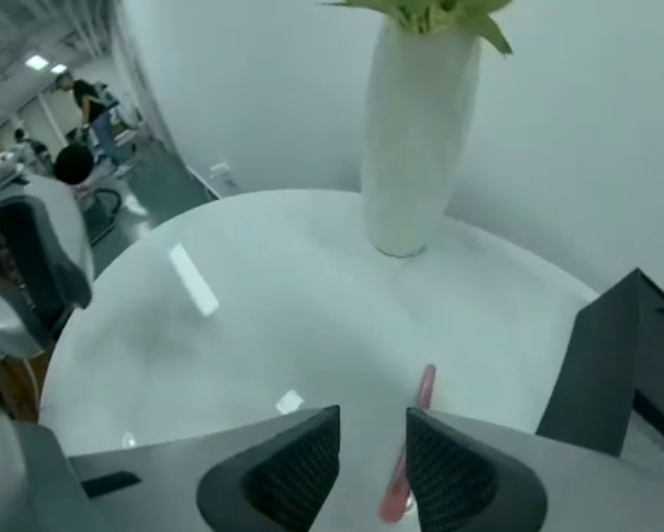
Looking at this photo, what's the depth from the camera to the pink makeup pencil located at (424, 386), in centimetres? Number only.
14.1
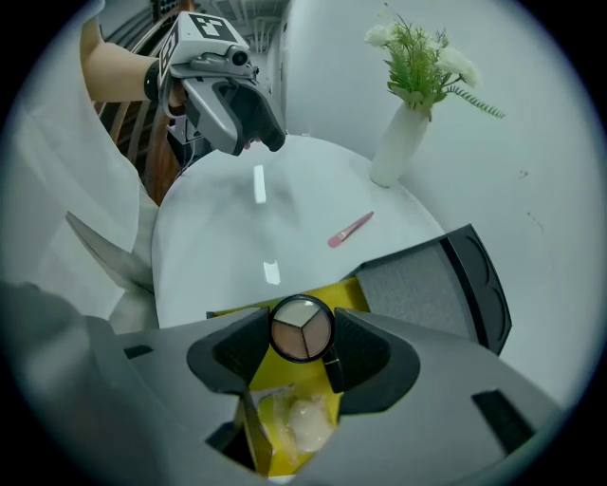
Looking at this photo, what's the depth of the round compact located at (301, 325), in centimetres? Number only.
11.4
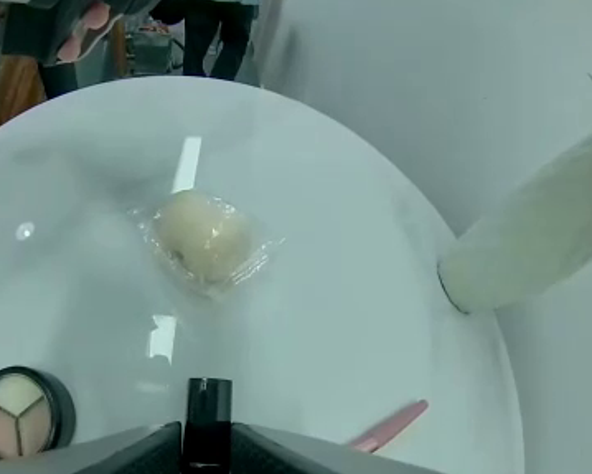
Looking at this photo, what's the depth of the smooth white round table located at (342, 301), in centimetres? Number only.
16.8
